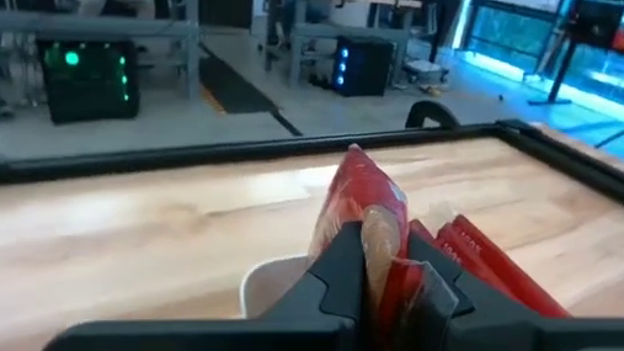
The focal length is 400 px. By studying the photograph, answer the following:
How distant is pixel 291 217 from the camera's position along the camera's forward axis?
43.8cm

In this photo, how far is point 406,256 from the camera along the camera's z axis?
0.270 ft

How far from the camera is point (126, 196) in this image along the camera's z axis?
1.460ft

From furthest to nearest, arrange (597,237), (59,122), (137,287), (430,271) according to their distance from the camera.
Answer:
(59,122), (597,237), (137,287), (430,271)

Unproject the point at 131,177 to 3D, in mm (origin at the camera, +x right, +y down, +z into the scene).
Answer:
(-211, 3, 477)

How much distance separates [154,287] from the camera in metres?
0.338

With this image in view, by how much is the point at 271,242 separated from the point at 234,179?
0.414 feet

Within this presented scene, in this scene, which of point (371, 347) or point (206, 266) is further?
point (206, 266)

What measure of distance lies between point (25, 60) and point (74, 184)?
260.6 cm

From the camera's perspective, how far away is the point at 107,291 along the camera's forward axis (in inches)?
13.01

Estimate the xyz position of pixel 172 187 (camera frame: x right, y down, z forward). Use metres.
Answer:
(-0.159, 0.014, 0.467)

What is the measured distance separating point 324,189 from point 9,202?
1.082 feet

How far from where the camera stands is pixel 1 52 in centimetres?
242.5

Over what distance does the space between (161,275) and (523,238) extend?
0.385m

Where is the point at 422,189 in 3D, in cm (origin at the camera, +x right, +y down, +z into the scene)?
(14.5, 1.8, 51.5)

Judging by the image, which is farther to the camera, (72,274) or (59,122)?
(59,122)

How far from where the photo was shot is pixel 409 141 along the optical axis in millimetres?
640

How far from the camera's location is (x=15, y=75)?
2547 millimetres

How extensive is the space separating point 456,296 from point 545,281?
39.3 centimetres

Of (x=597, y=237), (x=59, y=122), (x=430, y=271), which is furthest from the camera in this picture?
(x=59, y=122)

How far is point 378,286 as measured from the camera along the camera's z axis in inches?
3.07

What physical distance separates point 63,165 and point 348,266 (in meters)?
0.471

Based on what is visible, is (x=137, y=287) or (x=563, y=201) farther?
(x=563, y=201)
